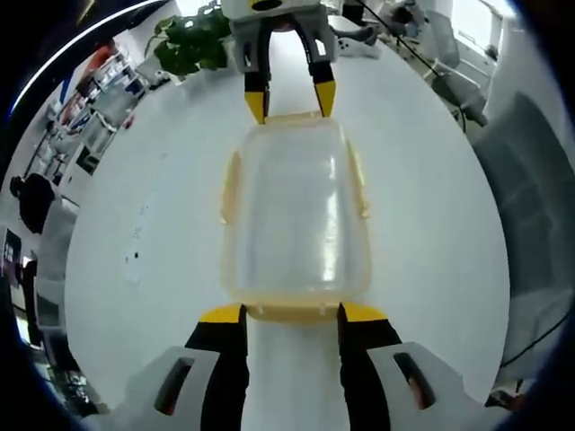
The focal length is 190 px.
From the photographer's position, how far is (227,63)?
1.291 ft

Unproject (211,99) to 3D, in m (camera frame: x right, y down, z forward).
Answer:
(-0.201, -0.292, 0.379)

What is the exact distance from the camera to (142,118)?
0.481 m

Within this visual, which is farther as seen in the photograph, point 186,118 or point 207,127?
point 186,118

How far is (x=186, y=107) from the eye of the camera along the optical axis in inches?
15.61

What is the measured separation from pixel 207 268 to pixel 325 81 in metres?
0.243

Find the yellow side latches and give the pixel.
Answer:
(231, 187)

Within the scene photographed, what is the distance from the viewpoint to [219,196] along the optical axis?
24.6 cm

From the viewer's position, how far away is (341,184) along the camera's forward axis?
0.194 meters

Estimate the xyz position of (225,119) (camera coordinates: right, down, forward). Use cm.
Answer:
(-13.1, -18.8, 32.2)

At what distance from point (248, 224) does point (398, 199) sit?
0.175 m

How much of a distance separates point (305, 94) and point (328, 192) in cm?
24.2

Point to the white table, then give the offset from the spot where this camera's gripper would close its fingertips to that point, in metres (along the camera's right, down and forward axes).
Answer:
[153, 224], offset (-0.224, -0.036, 0.126)

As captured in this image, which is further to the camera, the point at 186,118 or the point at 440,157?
the point at 186,118

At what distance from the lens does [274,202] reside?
0.658ft

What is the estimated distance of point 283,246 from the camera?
18.3 centimetres

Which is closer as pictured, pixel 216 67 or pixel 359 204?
pixel 359 204

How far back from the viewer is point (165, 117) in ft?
1.344

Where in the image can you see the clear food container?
(295,211)

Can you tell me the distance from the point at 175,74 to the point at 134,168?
0.971 feet
